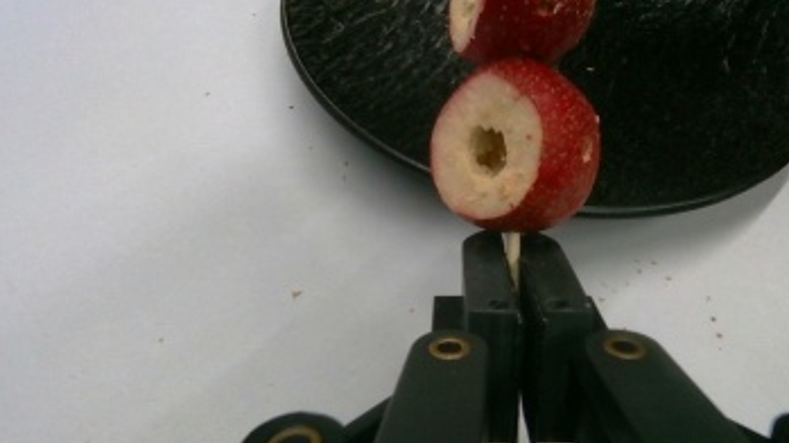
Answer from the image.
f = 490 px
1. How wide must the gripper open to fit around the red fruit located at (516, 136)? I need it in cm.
3.1cm
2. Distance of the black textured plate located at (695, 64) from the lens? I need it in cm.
19.4cm
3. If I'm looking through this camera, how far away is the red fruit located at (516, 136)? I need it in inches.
3.2in
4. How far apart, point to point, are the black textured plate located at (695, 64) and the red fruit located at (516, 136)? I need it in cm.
15.2cm
